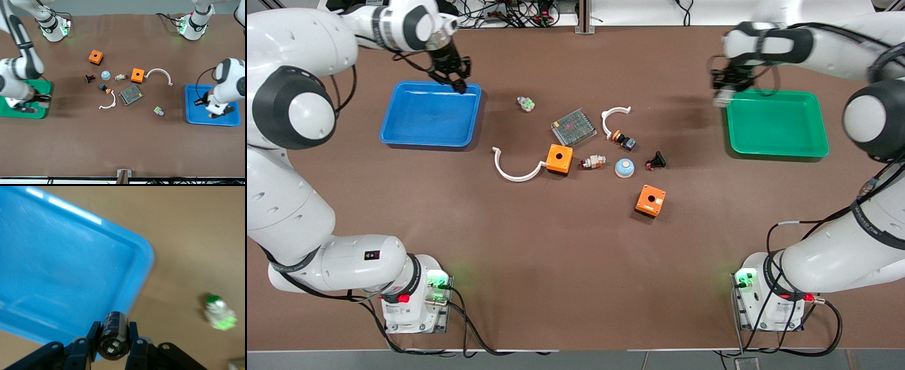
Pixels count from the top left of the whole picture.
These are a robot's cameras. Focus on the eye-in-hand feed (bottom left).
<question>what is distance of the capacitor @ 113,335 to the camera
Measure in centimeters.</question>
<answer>13.0 centimeters.</answer>
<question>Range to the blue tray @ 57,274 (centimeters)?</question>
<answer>About 27.9 centimeters.</answer>
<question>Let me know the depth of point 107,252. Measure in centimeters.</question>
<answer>About 26.7 centimeters from the camera.</answer>
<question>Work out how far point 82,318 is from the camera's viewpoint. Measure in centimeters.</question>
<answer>30.5 centimeters.</answer>
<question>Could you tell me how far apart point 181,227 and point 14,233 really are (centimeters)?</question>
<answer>Straight line: 29.2 centimeters.</answer>
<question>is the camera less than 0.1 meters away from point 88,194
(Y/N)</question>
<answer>N</answer>
